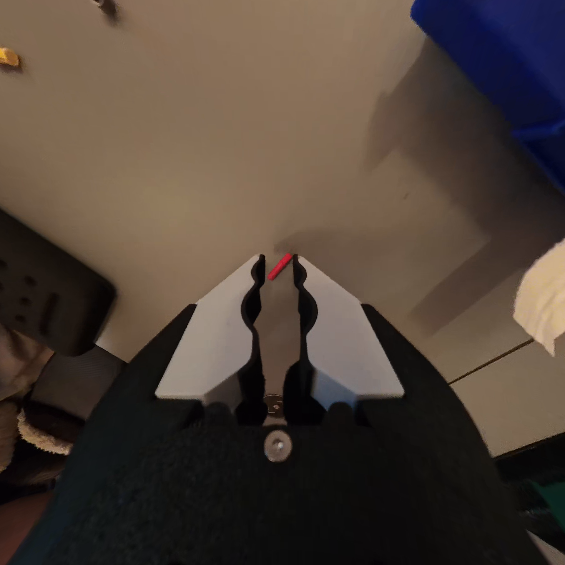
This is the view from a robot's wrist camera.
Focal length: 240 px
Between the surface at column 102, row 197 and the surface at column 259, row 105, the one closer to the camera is the surface at column 259, row 105.
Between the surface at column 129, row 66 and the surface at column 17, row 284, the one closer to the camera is the surface at column 129, row 66.
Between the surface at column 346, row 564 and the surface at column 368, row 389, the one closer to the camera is the surface at column 346, row 564.
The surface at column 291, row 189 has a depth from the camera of 143 mm.
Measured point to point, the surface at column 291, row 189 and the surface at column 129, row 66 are 107 mm apart.
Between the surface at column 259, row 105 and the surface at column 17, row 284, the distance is 221 mm.
